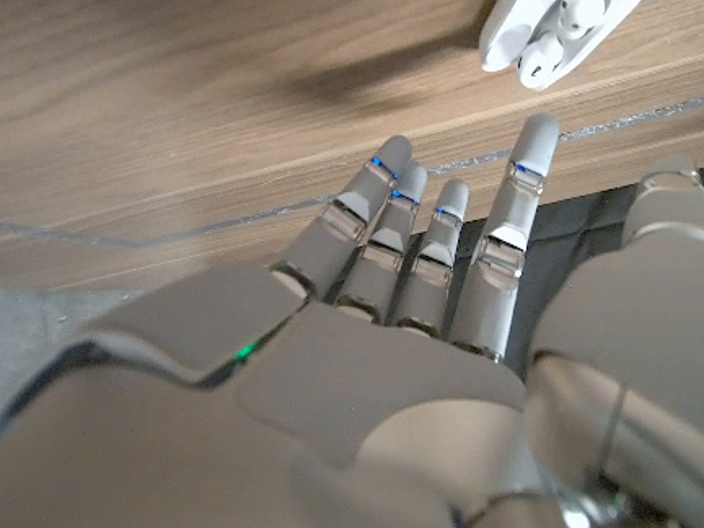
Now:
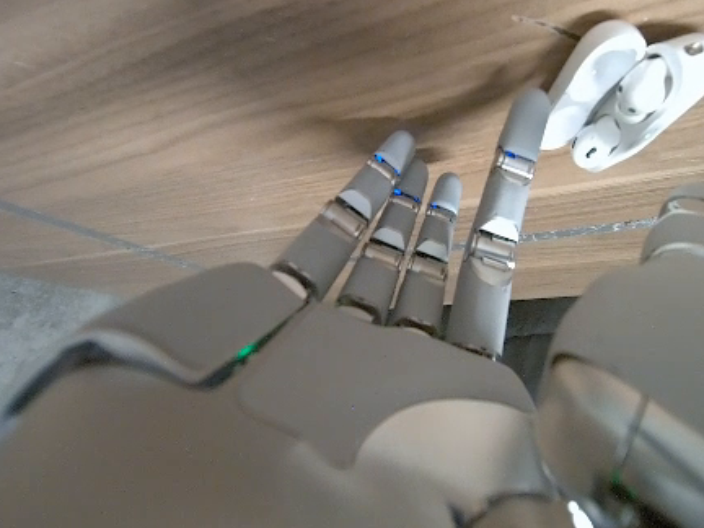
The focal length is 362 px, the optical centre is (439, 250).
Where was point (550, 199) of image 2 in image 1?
[491, 120]
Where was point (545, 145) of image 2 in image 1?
[490, 68]
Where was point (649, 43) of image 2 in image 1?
out of view
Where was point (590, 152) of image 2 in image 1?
[535, 71]
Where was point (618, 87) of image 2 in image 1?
[561, 2]
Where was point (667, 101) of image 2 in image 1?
[606, 15]
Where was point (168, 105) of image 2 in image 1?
[48, 51]
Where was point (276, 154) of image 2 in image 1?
[196, 100]
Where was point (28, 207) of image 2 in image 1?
out of view
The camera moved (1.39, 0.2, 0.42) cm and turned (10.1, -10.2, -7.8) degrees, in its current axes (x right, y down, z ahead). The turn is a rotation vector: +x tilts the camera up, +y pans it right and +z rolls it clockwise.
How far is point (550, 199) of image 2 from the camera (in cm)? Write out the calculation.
Same point in image 1: (491, 120)
Lens distortion: small, but non-square pixels can throw off triangulation
Depth by eye: about 25.4 cm
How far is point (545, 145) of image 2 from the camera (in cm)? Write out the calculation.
Same point in image 1: (490, 68)
Lens distortion: small, but non-square pixels can throw off triangulation
Depth by eye: about 16.8 cm
